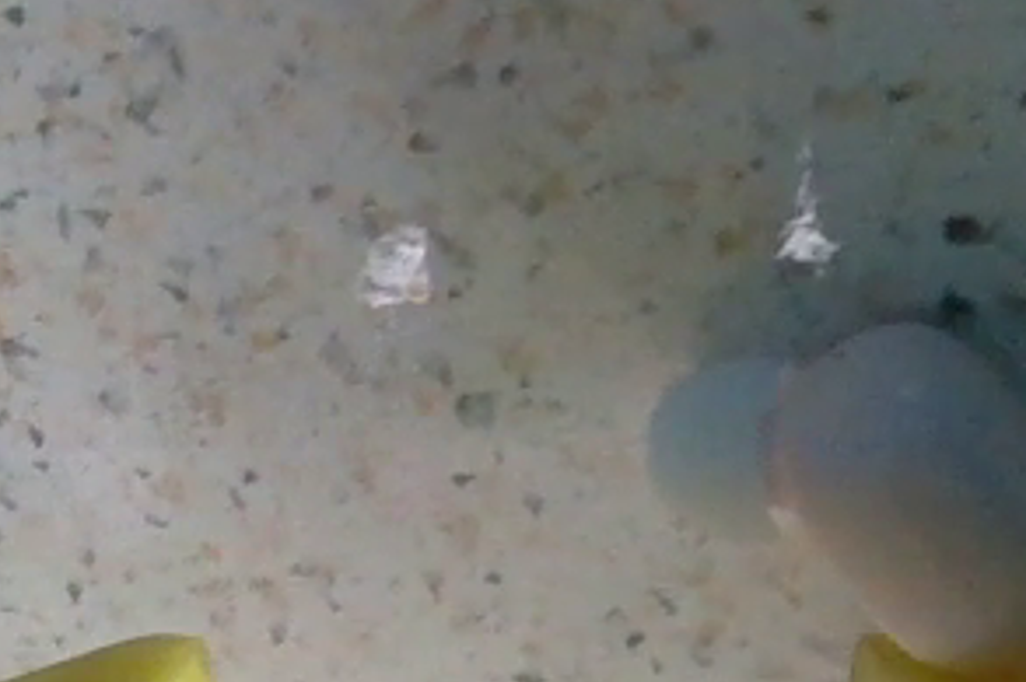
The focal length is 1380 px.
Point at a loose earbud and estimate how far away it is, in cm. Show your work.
Position in the image: (926, 487)
Edge pixels: (838, 561), (971, 351)
Span in the image = √((971 − 838)² + (561 − 351)²) = 249 px
Physical span ≈ 1.5 cm
Depth = focal length × physical span / span in the image = 1380 × 1.5 / 249 = 8.3 cm
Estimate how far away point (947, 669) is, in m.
0.082
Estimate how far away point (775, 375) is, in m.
0.087
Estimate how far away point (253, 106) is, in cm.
9.4
